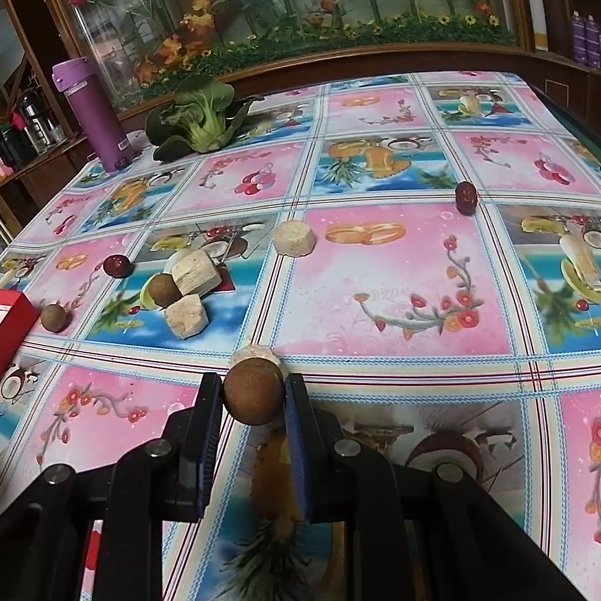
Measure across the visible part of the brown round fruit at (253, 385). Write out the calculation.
Physical span ≈ 2.4 cm
Edge pixels: (253, 358), (253, 425)
Span in the image = 425 - 358 = 67 px
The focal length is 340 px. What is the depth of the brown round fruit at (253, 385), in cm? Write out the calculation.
Distance from the camera = focal length * physical span / span in the image = 340 * 2.4 / 67 = 12.2 cm
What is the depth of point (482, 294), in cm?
15.4
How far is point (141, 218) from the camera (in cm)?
33.6
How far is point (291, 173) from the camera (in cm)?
30.6
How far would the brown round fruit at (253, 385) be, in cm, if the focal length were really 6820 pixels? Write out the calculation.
Distance from the camera = focal length * physical span / span in the image = 6820 * 2.4 / 67 = 244.3 cm
